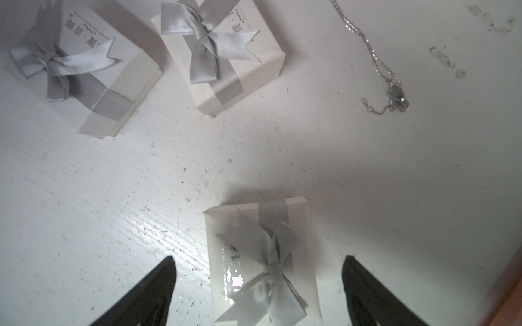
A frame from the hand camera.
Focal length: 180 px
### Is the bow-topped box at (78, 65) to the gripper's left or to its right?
Left.

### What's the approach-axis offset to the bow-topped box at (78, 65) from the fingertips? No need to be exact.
Approximately 8 cm.

